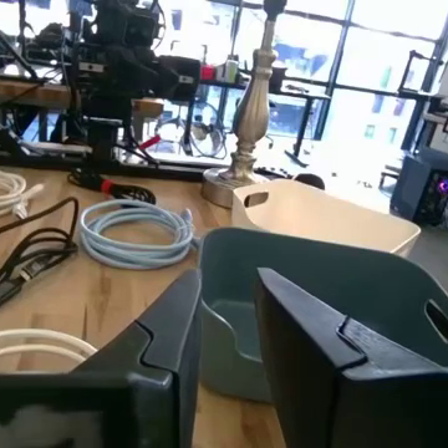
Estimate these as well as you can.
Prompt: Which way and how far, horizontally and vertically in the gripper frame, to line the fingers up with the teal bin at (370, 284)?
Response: right: 15.5cm; down: 13.7cm

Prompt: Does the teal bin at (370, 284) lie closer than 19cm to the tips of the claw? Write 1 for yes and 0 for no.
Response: 0

